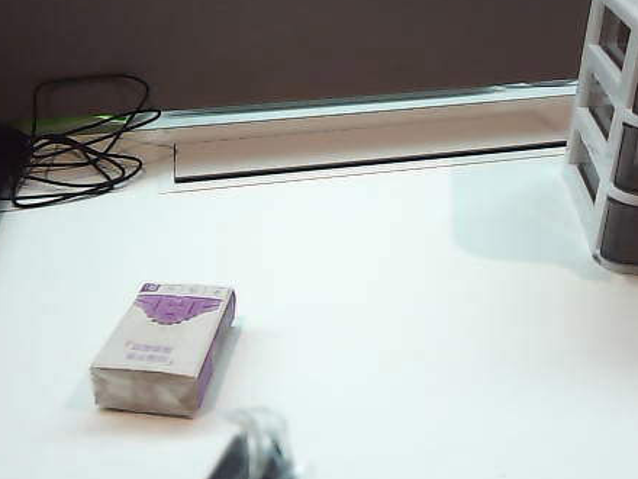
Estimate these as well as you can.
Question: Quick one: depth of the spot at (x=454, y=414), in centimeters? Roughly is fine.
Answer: About 33 centimeters from the camera.

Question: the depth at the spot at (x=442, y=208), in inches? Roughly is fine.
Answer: Estimated at 20 inches.

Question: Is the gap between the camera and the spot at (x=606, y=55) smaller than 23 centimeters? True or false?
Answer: false

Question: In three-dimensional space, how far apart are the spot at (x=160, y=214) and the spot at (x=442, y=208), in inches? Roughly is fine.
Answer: Estimated: 9 inches.

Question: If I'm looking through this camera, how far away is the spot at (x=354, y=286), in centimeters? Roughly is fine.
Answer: Around 43 centimeters.

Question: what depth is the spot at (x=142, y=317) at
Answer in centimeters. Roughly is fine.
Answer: Roughly 36 centimeters.

